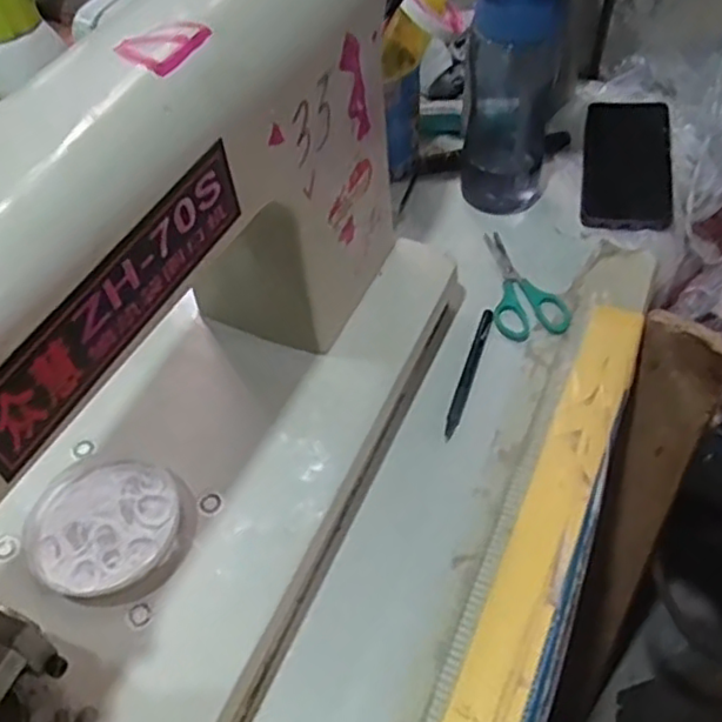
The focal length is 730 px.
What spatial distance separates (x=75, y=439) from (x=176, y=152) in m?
0.257

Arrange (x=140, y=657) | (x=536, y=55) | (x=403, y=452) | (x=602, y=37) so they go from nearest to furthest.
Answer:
(x=140, y=657)
(x=403, y=452)
(x=536, y=55)
(x=602, y=37)

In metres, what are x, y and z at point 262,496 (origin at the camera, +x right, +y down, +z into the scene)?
(-0.061, 0.085, 0.456)

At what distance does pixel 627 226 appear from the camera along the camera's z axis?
0.640m

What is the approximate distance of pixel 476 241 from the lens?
2.151ft

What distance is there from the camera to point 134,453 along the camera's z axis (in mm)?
475

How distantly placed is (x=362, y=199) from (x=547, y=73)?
0.225 metres

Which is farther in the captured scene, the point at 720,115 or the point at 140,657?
the point at 720,115

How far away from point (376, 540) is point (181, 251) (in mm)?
247

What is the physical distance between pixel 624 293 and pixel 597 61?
1.091 feet

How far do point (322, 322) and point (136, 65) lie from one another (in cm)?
22.1

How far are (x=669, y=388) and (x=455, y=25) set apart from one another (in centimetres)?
35.1

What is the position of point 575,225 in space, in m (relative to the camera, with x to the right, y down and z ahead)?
(0.192, -0.121, 0.653)

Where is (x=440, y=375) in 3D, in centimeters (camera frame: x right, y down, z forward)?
(6.1, 1.1, 56.0)

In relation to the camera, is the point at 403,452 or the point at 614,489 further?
the point at 614,489

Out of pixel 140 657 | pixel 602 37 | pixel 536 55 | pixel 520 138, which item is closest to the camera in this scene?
pixel 140 657

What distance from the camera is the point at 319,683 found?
0.434 meters

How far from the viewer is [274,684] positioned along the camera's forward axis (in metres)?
0.435

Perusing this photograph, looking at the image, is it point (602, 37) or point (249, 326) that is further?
point (602, 37)

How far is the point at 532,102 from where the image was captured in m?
0.621

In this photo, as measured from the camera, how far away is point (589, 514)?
1.617 feet

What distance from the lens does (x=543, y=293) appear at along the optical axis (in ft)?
1.991

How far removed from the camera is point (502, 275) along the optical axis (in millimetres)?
625
